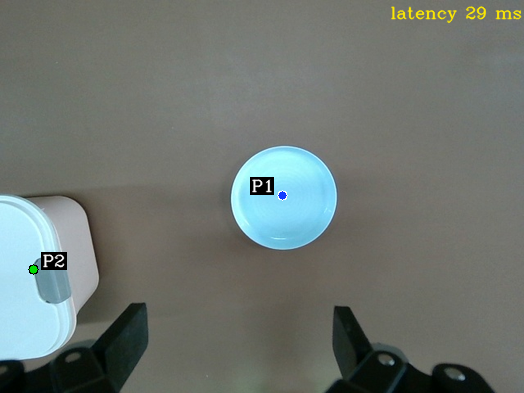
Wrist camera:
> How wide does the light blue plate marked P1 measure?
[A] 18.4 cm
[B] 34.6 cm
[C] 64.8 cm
A
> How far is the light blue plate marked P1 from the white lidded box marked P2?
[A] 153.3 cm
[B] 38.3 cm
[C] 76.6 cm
B
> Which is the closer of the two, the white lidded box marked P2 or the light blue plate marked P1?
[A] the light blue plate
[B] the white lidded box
B
